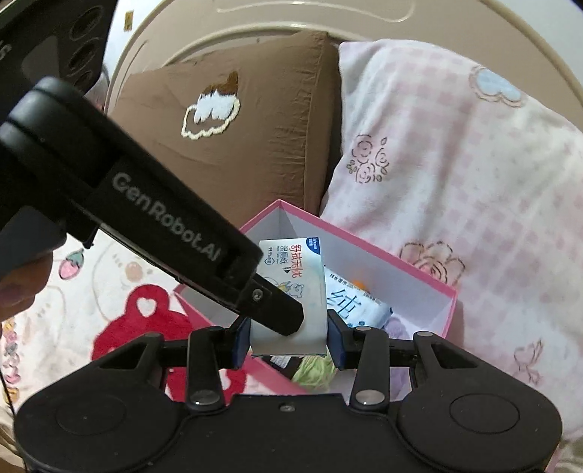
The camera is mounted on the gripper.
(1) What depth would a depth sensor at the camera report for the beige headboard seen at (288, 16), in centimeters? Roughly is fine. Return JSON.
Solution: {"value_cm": 37}
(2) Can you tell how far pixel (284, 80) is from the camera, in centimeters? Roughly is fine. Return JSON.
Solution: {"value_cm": 37}
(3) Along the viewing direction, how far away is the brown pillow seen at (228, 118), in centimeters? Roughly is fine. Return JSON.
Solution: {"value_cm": 41}
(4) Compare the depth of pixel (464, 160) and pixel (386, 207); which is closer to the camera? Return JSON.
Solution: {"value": "pixel (464, 160)"}
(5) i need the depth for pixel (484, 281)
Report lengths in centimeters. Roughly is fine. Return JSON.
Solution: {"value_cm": 30}
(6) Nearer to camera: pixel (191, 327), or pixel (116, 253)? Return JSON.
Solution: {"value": "pixel (191, 327)"}
